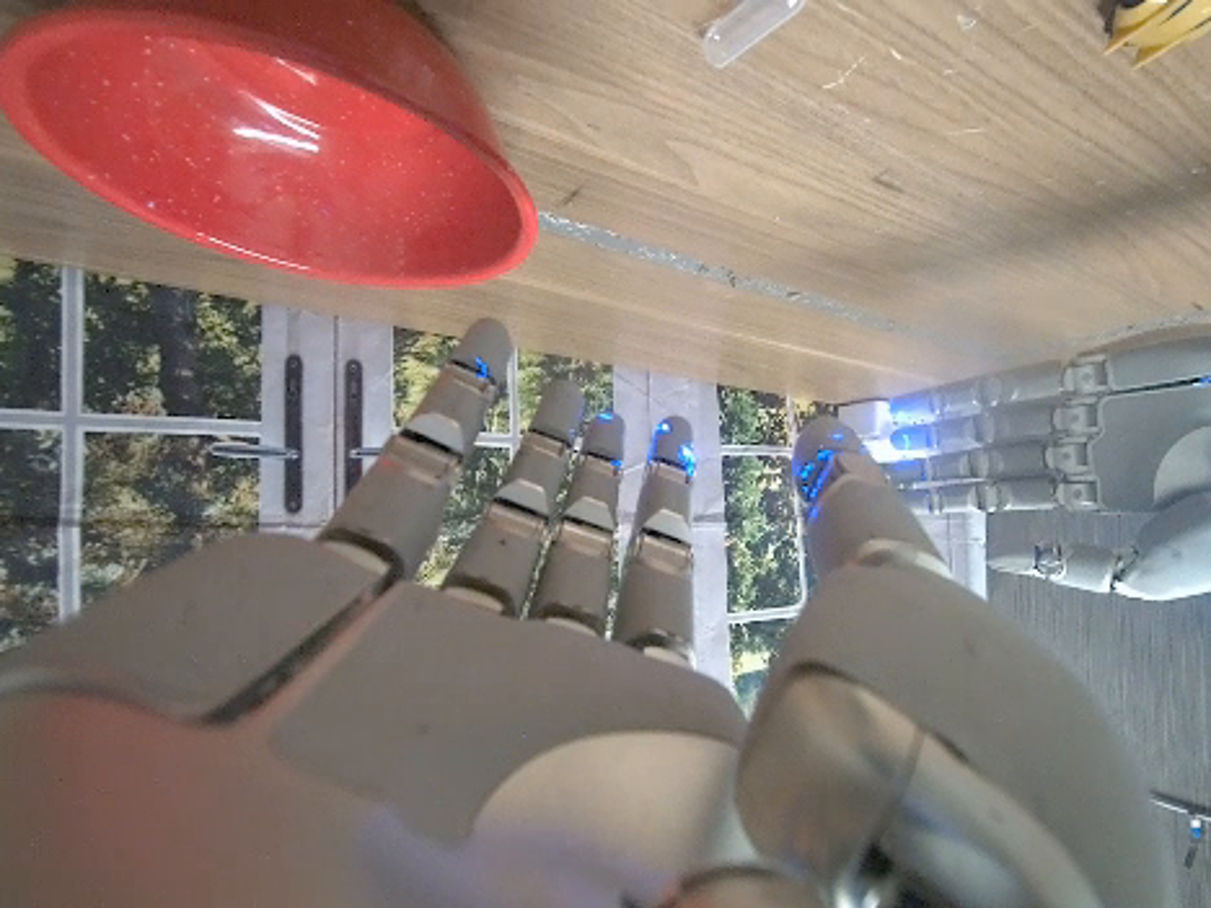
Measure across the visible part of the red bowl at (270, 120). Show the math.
Real size ~ 14.9 cm
Edge pixels: (32, 143), (498, 143)
Apparent size = 498 - 32 = 466 px
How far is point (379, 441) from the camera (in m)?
0.53
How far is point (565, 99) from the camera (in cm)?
23.9
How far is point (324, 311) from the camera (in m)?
0.50
